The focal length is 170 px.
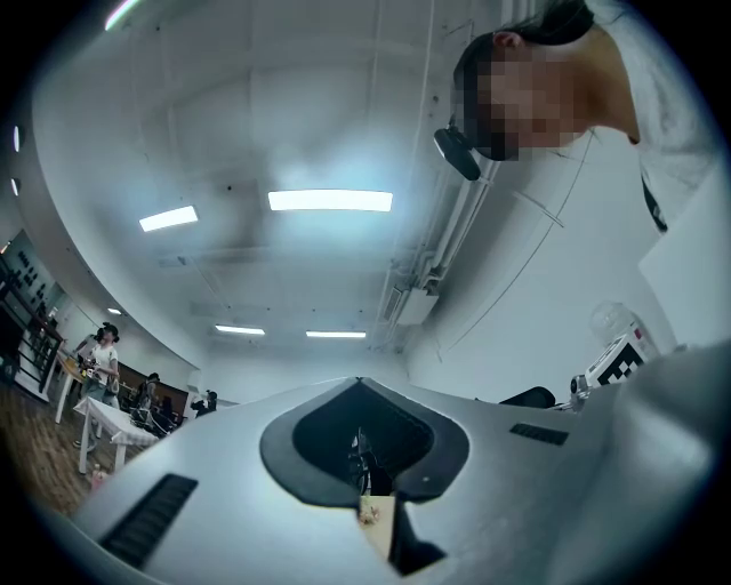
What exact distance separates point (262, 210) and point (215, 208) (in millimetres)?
838

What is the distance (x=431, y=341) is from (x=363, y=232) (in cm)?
244.2

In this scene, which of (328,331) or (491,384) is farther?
(328,331)

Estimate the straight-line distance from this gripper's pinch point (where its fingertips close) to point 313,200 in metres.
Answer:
1.716

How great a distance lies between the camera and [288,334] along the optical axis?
14.552 feet

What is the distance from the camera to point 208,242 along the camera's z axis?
2417 mm

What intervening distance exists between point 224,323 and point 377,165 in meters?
5.010

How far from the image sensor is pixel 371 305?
12.274 ft

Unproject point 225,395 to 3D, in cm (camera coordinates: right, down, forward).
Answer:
(-358.1, 272.6, 337.5)

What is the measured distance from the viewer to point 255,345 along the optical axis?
14.228ft

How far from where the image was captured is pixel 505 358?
59.97 inches

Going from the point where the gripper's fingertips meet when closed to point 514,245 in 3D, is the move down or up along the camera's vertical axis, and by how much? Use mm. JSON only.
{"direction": "up", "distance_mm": 560}

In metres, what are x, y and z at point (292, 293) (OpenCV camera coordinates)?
(-1.414, 0.018, 3.359)

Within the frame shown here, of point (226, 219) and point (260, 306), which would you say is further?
point (260, 306)

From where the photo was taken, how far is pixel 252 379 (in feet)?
12.443

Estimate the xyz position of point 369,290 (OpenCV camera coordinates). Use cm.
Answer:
(14.4, -2.8, 341.6)

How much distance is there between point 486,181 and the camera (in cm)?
127.2

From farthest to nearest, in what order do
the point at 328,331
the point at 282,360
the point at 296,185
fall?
the point at 282,360 → the point at 328,331 → the point at 296,185

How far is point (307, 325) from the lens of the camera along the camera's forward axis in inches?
163.30

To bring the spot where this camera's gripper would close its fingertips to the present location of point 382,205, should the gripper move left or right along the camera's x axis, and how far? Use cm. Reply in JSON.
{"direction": "right", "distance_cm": 18.3}

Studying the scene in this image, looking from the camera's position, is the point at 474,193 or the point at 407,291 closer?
the point at 474,193

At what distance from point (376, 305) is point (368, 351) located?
1.727 metres

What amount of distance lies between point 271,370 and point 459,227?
507.4 centimetres

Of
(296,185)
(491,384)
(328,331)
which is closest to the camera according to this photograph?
(491,384)

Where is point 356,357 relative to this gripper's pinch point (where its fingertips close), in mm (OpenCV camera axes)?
(-157, 1758, 4491)

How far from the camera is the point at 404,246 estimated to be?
276.9 cm

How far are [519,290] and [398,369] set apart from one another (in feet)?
12.526
